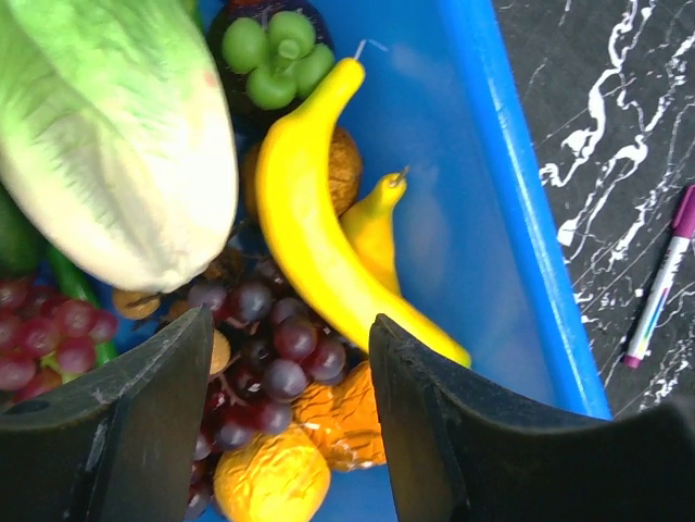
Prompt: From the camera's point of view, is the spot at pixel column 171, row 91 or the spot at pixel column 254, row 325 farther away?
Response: I'd go with the spot at pixel column 254, row 325.

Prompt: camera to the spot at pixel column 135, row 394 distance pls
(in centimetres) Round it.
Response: I'd say 8 cm.

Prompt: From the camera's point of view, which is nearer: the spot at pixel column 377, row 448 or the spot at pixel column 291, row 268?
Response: Looks like the spot at pixel column 291, row 268.

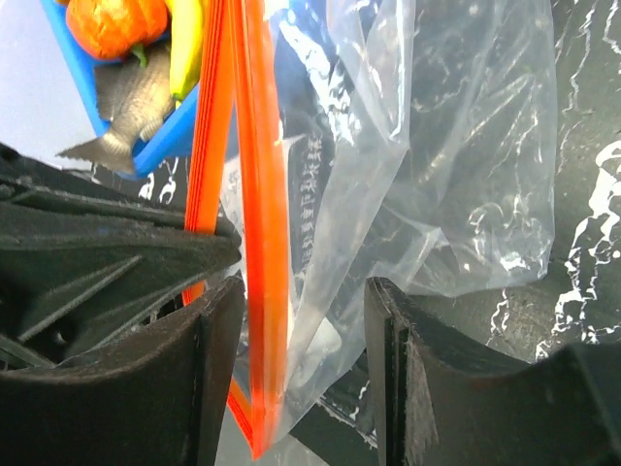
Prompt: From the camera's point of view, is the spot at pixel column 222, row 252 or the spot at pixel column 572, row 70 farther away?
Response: I'd go with the spot at pixel column 572, row 70.

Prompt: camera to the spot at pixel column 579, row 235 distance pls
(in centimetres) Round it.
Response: I'd say 28 cm.

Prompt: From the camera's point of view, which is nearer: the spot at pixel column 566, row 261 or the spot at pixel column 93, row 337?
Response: Looks like the spot at pixel column 93, row 337.

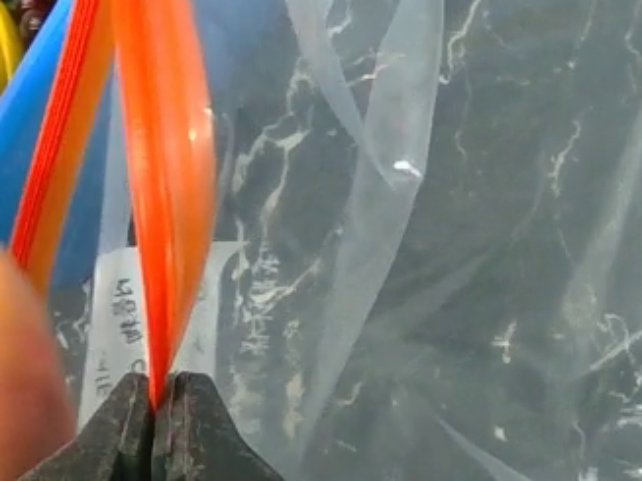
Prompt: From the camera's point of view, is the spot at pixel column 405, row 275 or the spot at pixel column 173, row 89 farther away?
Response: I'd go with the spot at pixel column 405, row 275.

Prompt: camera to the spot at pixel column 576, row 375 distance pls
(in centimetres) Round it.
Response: I'd say 32 cm.

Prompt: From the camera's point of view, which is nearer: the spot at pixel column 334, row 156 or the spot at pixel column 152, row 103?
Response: Looks like the spot at pixel column 152, row 103.

